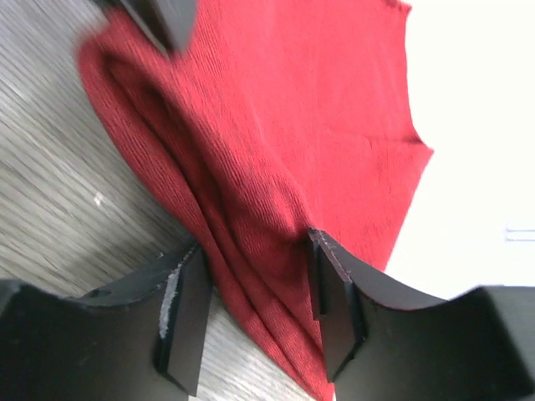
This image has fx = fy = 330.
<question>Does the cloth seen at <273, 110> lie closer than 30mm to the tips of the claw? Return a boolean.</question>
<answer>False</answer>
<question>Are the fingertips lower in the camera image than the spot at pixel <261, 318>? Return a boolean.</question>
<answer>False</answer>
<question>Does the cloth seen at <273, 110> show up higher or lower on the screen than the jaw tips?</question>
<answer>Higher</answer>
